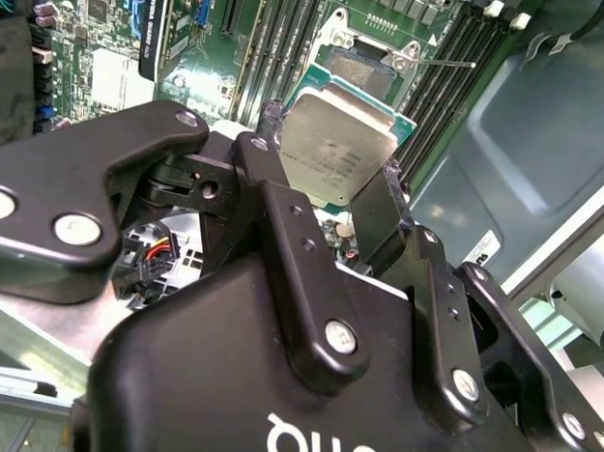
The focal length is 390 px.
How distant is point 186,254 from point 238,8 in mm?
232

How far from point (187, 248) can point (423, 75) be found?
0.886 ft

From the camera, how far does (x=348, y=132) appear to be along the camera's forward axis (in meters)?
0.14

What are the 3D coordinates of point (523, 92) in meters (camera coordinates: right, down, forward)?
(0.143, -0.087, 0.246)

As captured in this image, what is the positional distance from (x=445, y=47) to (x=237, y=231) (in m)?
0.23

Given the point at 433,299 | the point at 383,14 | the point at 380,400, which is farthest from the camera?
the point at 383,14

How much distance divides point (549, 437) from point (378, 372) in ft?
0.15

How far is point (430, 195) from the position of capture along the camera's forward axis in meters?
0.32

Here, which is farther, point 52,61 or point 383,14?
point 52,61

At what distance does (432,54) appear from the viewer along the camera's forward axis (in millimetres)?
266

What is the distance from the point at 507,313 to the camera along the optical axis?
0.11 meters

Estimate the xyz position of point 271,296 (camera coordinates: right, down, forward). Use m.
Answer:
(-0.006, 0.014, 0.076)

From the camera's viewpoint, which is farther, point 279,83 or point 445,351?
point 279,83

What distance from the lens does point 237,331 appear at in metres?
0.07

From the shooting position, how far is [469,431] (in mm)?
71

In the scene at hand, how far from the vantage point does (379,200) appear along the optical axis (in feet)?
0.49

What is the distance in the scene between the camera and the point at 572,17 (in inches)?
8.58

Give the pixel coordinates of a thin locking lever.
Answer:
(446,62)
